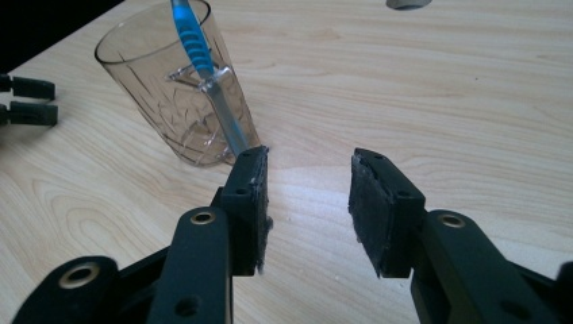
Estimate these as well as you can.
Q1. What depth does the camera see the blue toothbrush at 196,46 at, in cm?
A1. 15.7

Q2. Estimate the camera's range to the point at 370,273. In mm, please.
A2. 158

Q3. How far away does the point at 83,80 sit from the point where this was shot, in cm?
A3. 39.6

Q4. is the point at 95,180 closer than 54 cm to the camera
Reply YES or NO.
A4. YES

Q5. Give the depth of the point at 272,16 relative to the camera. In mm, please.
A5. 388

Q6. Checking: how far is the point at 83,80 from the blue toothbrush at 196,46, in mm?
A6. 333

